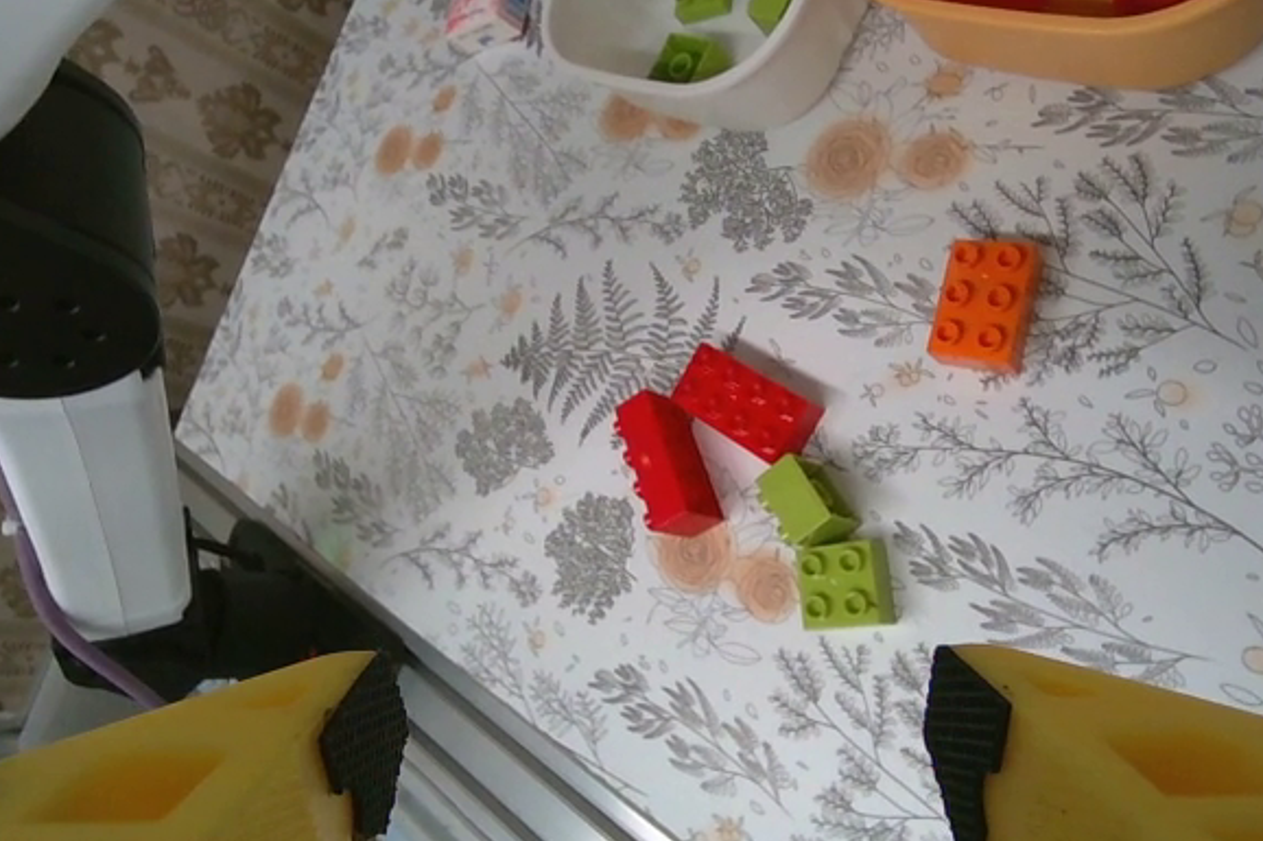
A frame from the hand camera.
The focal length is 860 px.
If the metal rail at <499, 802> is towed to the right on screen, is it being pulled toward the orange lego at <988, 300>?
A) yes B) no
A
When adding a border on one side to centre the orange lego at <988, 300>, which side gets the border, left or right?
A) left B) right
B
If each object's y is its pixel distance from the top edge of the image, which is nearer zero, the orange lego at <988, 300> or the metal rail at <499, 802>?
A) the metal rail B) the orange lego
B
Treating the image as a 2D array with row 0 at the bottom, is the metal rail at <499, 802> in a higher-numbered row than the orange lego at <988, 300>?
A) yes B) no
B
